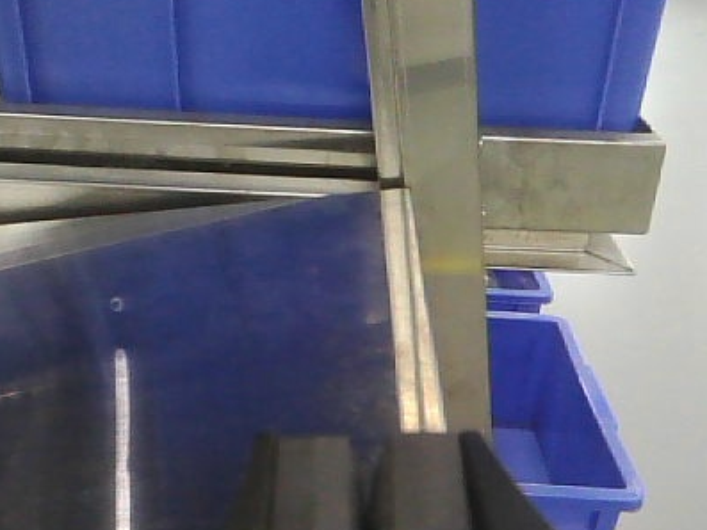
point [34, 104] depth value (cm) = 57.2
point [649, 347] to point [79, 440] dist (cm) = 151.5
point [524, 363] z distance from camera (cm) = 136.9
far object point [529, 50] vs point [649, 347] = point [649, 347]
